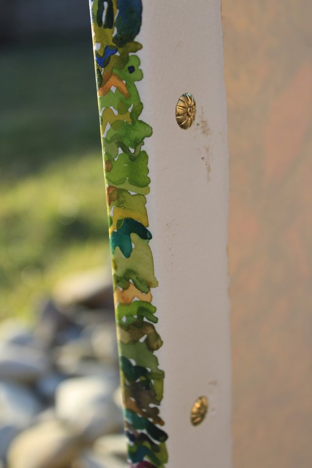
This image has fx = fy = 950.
Find the distance between the gold decorative tack at 185,111 and the camera.
[A] 11.4in [B] 5.0in [C] 7.6in [D] 3.3in
Answer:
A
How long is the gold decorative tack at 185,111 in reality?
[A] 0.9in [B] 0.4in
Answer:
B
